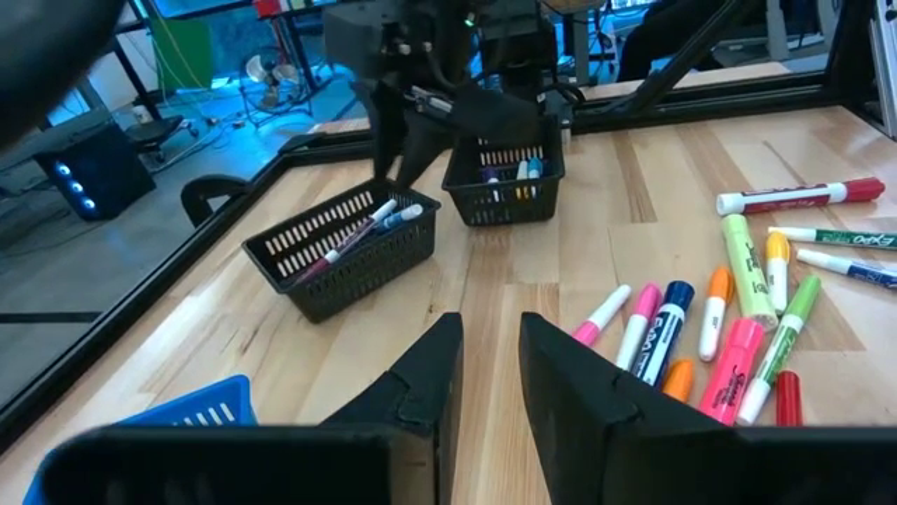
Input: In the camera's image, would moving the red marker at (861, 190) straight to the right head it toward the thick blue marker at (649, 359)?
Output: no
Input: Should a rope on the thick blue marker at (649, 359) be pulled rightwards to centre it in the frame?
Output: no
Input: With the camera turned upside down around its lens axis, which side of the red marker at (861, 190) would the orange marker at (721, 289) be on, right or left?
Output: right
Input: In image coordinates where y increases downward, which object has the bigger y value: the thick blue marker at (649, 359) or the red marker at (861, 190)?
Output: the thick blue marker
